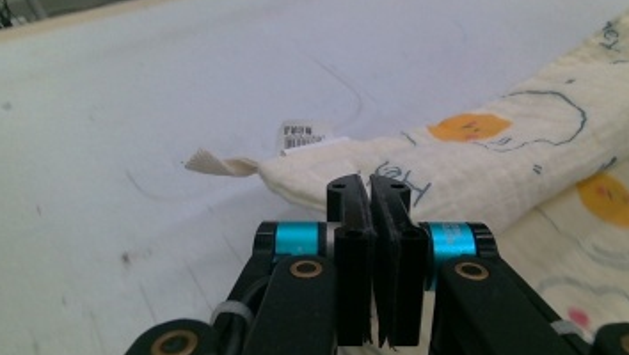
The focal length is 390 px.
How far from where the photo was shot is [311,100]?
248mm

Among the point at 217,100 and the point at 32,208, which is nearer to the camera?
the point at 32,208

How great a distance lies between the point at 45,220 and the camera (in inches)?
7.19

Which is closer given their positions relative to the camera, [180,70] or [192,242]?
[192,242]

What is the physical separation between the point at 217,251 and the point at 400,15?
265 millimetres

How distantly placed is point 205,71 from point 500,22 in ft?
0.813

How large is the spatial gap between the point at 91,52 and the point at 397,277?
0.299 metres

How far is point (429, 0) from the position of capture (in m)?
0.353

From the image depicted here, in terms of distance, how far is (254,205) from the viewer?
188mm

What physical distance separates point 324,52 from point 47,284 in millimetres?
222

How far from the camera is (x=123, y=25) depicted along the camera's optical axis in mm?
318

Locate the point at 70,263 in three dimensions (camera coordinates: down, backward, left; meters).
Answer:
(0.037, -0.167, 0.105)

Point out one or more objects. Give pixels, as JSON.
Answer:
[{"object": "small white label", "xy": [310, 137]}]

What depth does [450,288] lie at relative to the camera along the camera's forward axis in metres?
0.066

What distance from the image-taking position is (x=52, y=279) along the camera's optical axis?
16.1cm

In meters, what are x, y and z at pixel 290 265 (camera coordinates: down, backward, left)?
(0.016, -0.070, 0.004)

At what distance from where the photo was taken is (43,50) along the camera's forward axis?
0.292 metres

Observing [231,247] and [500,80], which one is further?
[500,80]
